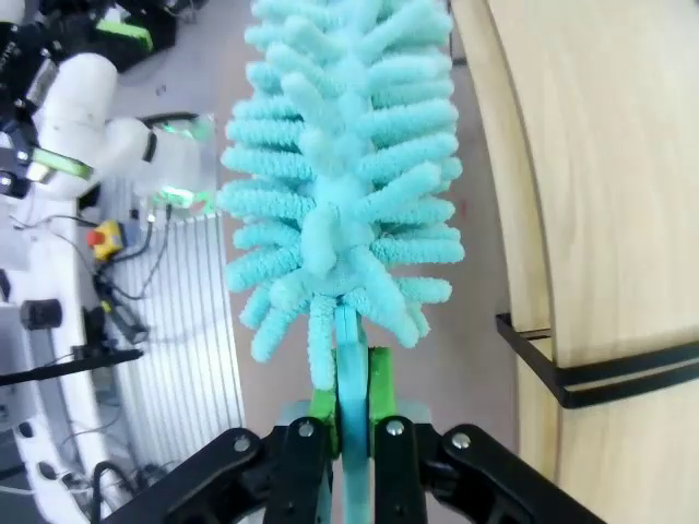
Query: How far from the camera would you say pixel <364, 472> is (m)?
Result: 0.115 m
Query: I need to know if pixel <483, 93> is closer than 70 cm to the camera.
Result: yep
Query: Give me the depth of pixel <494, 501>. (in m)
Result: 0.079 m
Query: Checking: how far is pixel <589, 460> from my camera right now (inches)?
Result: 7.7 in
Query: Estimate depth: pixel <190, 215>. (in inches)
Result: 33.0 in
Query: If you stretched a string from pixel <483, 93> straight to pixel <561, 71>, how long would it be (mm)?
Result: 199 mm
